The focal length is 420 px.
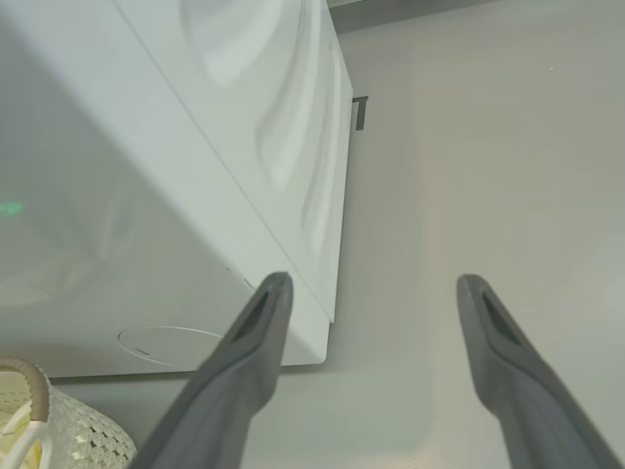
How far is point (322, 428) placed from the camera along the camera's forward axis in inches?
14.13

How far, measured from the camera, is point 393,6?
771 millimetres

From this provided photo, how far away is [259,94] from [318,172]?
0.12 meters

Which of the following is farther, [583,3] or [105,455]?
[583,3]

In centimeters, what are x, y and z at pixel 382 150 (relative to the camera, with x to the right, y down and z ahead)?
(9.0, -11.0, 55.1)

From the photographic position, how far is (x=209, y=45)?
0.25 meters

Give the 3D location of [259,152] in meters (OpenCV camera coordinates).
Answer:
(-0.037, -0.056, 0.296)

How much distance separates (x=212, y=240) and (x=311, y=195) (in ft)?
0.55

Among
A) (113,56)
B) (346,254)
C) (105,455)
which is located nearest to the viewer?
(113,56)

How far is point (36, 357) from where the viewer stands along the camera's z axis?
393 mm

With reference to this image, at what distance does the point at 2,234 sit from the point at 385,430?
293 mm

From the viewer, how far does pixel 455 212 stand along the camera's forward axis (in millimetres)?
453

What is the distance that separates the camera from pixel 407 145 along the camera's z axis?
1.781 feet

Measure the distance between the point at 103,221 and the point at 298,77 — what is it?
0.24 meters

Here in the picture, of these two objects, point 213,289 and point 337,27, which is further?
point 337,27

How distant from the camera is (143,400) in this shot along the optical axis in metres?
0.43

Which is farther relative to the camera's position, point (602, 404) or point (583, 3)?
point (583, 3)

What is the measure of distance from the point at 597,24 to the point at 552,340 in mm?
499

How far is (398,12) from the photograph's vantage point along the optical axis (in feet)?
2.47

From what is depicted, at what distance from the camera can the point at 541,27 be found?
60.6cm

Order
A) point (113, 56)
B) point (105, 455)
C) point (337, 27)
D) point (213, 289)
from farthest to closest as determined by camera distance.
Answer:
1. point (337, 27)
2. point (105, 455)
3. point (213, 289)
4. point (113, 56)

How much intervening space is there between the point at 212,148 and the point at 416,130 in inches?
14.85

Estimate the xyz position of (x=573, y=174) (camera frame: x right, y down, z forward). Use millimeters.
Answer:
(282, -66, 435)
